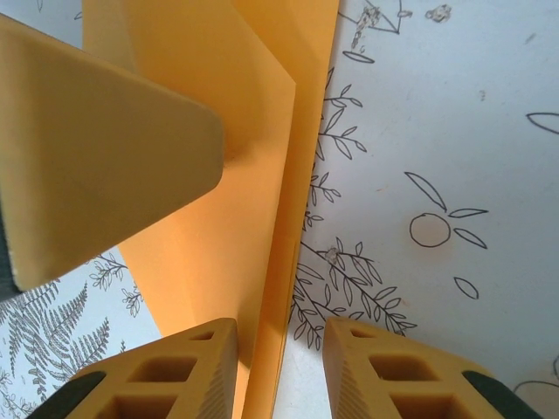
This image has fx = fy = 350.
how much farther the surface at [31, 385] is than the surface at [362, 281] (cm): 10.6
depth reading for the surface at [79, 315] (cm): 15.6
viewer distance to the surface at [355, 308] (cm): 8.9
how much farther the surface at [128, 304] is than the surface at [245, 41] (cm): 4.9
